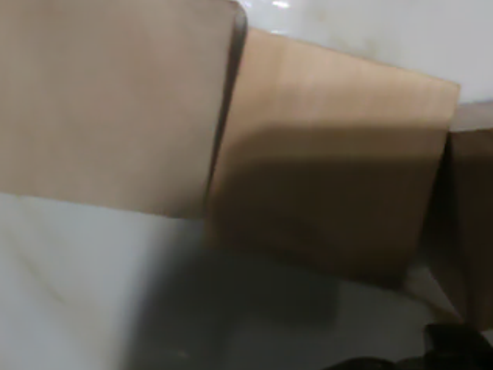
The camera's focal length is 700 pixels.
### Find the true width of the block at (337, 125). I need it in mm. Roughly is fine.
57

### How much distance separates the camera from the block at (337, 125)? I need it in mm. Roughly is fine.
185

